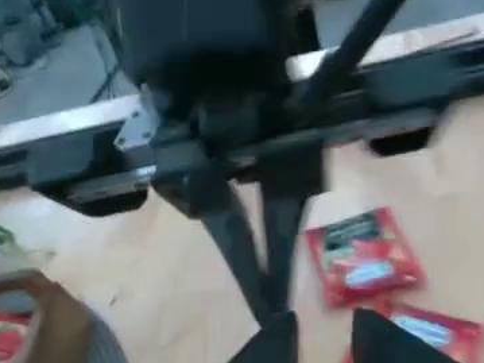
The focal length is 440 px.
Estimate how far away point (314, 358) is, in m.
0.262
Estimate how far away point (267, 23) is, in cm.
13.7
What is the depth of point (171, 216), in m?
0.397
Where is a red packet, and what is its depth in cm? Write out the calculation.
Location: (364, 259)
Edges: (319, 270), (406, 244)
Size in the image = sqrt((406 - 319)^2 + (270 - 244)^2) = 91 px
Physical size ≈ 6.3 cm
Distance from the camera = focal length * physical size / size in the image = 440 * 6.3 / 91 = 30.5 cm
